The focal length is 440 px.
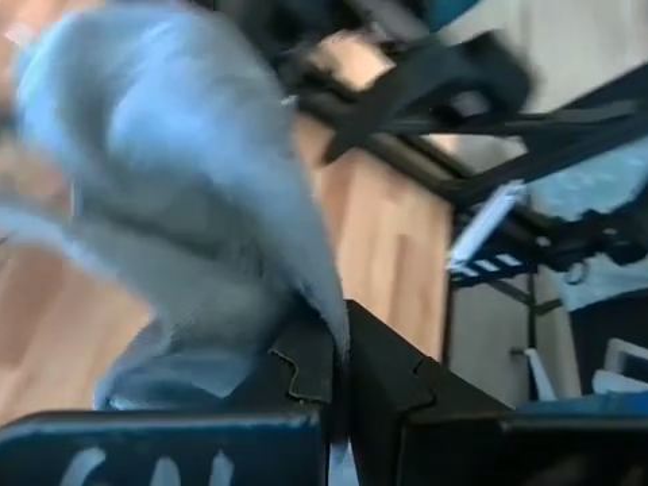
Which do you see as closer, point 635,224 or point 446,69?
point 446,69

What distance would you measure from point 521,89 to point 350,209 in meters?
0.338

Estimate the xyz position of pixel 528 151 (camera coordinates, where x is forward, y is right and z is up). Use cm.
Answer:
(58.8, 26.9, 12.0)

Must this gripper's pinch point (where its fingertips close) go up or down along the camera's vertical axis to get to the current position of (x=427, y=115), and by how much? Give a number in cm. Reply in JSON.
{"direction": "up", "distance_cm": 9.3}

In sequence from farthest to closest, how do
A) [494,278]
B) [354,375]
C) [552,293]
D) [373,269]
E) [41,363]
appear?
1. [552,293]
2. [494,278]
3. [373,269]
4. [41,363]
5. [354,375]

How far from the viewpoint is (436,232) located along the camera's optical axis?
2.128 feet

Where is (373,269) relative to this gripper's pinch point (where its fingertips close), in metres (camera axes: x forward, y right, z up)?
(0.448, 0.057, -0.013)

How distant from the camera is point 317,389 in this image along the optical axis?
6.2 centimetres

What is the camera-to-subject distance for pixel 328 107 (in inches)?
22.04

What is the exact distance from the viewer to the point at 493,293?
2.107m

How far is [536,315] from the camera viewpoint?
2267mm

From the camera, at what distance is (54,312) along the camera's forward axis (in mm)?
344

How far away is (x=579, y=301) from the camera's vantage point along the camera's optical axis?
88.56 inches

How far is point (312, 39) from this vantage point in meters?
0.480

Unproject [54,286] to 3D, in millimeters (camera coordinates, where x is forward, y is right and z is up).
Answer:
(349, -224, -36)

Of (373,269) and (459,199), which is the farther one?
(459,199)

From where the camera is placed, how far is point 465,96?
0.239m

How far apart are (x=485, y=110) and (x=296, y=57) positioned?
33.7cm

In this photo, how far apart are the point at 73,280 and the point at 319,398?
1.202 feet

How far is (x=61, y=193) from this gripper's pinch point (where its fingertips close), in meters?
0.356

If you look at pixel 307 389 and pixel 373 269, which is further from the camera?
pixel 373 269

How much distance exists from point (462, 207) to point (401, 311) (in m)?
0.208

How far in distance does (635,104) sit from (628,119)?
16mm

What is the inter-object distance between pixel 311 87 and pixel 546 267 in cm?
57.6

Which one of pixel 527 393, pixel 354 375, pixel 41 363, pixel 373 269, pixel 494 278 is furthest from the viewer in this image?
pixel 527 393

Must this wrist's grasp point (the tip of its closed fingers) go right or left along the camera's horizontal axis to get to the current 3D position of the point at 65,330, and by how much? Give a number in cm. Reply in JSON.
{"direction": "left", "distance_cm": 21.7}

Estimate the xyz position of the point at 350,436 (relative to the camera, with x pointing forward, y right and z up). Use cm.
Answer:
(8.8, 0.5, -3.9)
